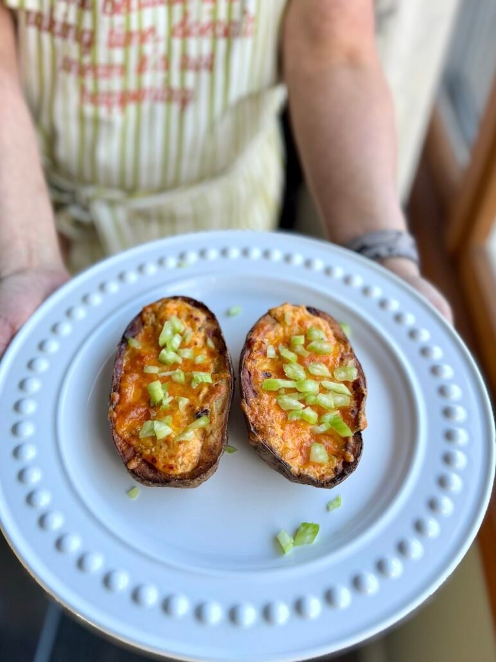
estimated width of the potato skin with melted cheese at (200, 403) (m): 0.07
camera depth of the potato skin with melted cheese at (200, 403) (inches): 22
